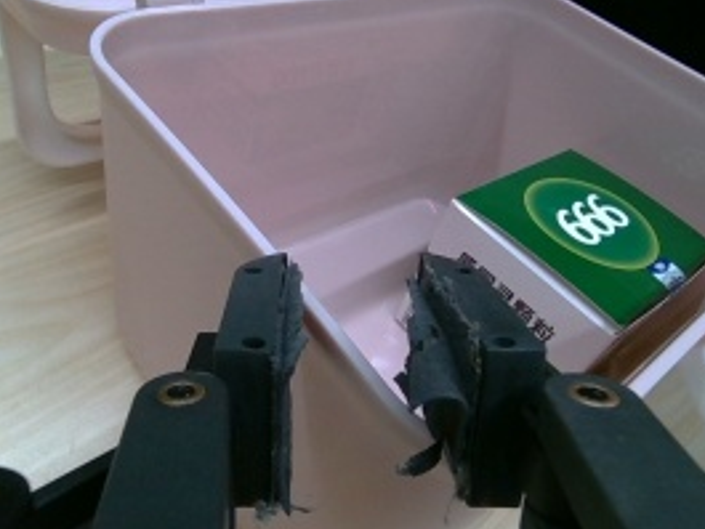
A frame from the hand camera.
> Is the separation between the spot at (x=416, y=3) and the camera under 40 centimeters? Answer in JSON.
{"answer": true}
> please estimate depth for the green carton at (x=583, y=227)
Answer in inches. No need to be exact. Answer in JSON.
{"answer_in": 9}
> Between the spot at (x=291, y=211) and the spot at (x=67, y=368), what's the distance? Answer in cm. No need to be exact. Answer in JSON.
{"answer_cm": 12}
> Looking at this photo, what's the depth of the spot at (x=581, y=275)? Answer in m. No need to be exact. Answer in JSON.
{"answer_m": 0.21}
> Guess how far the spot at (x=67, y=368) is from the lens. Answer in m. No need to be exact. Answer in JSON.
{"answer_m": 0.22}
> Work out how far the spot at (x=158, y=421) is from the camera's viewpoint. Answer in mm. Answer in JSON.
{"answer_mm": 62}
